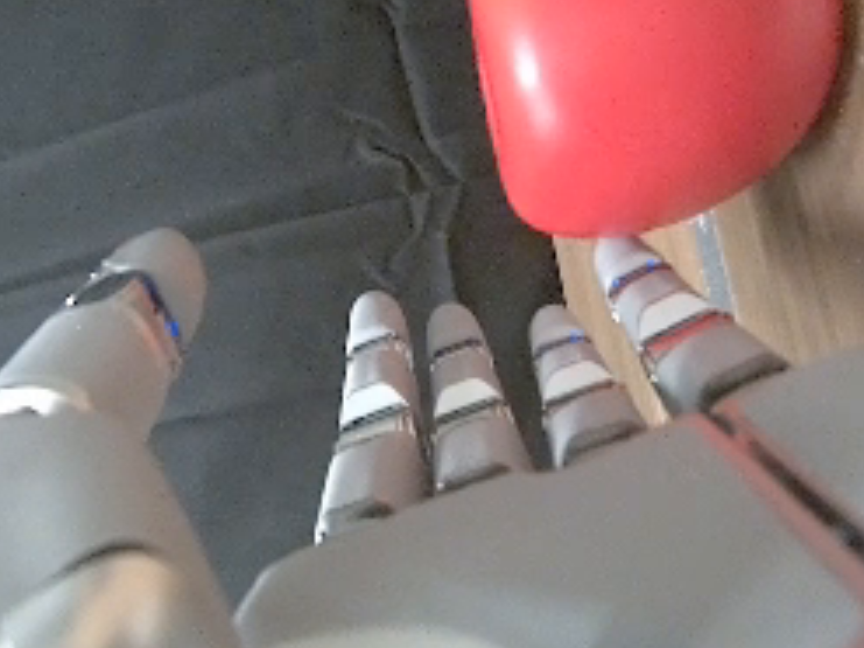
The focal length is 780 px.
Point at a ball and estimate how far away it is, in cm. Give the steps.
Location: (648, 40)
Edge pixels: (481, 67), (841, 15)
Size in pixels = sqrt((841 - 481)^2 + (67 - 15)^2) = 364 px
Real size: about 7.0 cm
Depth = focal length * real size / size in pixels = 780 * 7.0 / 364 = 15.0 cm
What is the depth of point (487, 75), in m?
0.158
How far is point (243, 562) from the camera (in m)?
0.485
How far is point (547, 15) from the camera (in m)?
0.144
